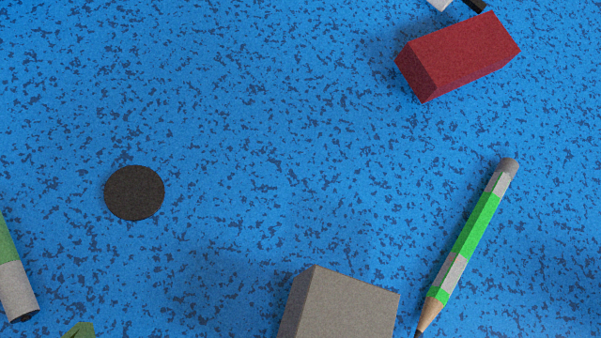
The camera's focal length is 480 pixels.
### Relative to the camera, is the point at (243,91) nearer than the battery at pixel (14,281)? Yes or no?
No

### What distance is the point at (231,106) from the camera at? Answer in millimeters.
235

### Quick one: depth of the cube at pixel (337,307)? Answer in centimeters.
17.7

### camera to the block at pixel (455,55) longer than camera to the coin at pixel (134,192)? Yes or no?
Yes

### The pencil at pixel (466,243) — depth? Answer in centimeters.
22.8

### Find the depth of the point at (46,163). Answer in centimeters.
20.5

